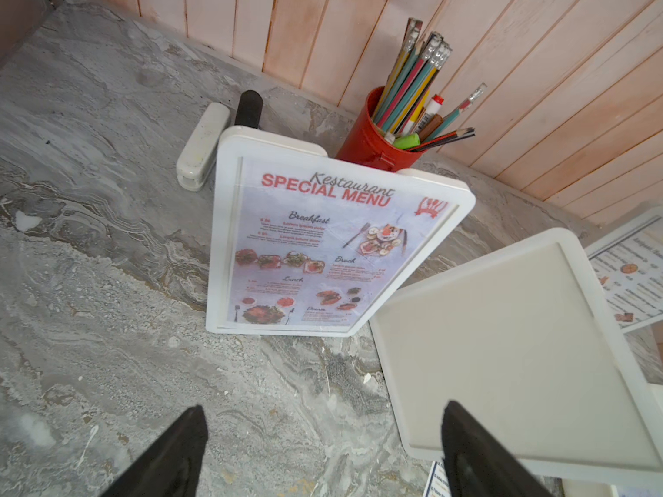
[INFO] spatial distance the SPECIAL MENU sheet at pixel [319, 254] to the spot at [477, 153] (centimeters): 47.1
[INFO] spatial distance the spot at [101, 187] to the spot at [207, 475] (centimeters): 29.2
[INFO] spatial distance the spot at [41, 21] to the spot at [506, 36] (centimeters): 58.6
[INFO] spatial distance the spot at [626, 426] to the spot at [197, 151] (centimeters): 42.2
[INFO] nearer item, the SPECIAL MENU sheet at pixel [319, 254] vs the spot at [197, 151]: SPECIAL MENU sheet at pixel [319, 254]
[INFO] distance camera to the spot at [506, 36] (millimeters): 393
